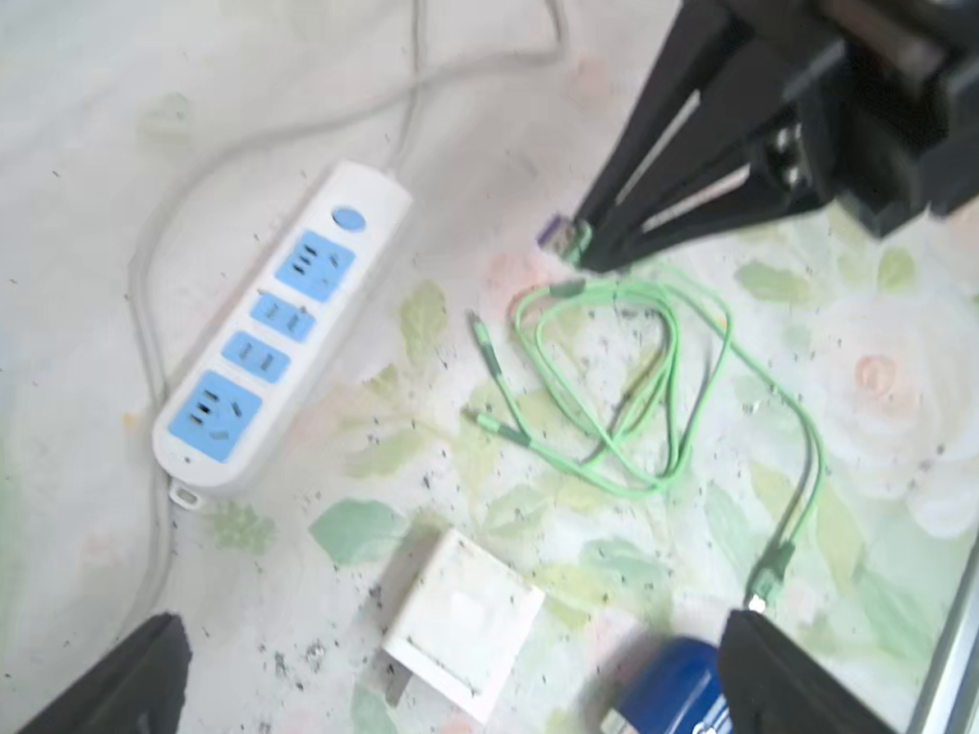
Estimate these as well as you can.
**Question:** the white charger adapter at (465, 626) how wide
**Answer:** I'd estimate 2.2 inches.

**Question:** Which is farther away in this picture, the white power strip at (287, 324) or the shaver at (669, 730)?
**Answer:** Looks like the white power strip.

**Question:** Camera-to-white charger adapter at (465, 626) range?
**Answer:** 9.6 inches.

**Question:** What is the Euclidean distance between the white power strip at (287, 324) and the shaver at (669, 730)?
**Answer:** Around 9.7 inches, point to point.

